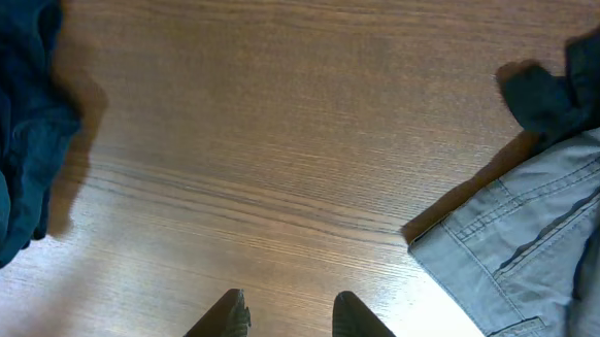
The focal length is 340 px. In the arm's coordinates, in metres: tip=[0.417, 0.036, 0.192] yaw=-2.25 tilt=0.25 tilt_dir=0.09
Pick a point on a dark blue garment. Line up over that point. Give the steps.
Dark blue garment: pixel (20, 119)
Where the gripper would land: (331, 168)
Offset right in the picture ≈ -0.280 m
Offset up in the picture ≈ 0.039 m
Picture right, in the arm's axes = (cos(yaw), sin(yaw)) = (cos(-2.25), sin(-2.25)) = (-0.628, -0.778)
Picture up, in the arm's axes = (-sin(yaw), cos(yaw)) = (0.778, -0.628)
Move = offset right × picture right + offset up × picture up = -0.280 × (-0.628, -0.778) + 0.039 × (0.778, -0.628) = (0.206, 0.193) m
New position = tip + move = (0.417, 0.036) + (0.206, 0.193) = (0.623, 0.229) m
Length of the move = √(0.206² + 0.193²) = 0.282 m
Lined up to begin with (within 0.02 m)? 0.282 ≥ 0.02, so no
